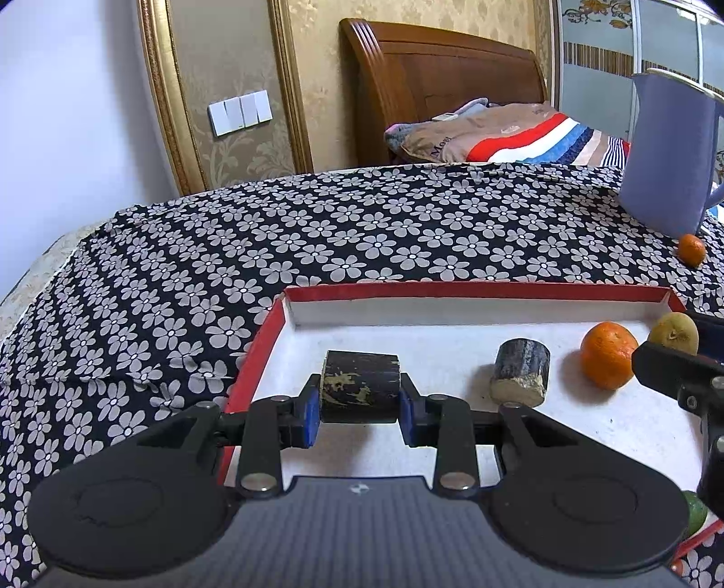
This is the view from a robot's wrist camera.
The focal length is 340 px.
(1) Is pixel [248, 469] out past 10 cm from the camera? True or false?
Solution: False
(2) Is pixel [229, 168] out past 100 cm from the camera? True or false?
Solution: False
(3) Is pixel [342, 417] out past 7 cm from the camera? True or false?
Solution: True
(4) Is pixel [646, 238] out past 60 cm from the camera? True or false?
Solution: False
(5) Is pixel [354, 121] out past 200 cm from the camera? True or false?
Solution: False
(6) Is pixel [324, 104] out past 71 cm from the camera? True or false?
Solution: True
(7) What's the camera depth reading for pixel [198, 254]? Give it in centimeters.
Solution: 35.9 cm
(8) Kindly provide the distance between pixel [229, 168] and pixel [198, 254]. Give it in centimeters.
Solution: 57.8 cm
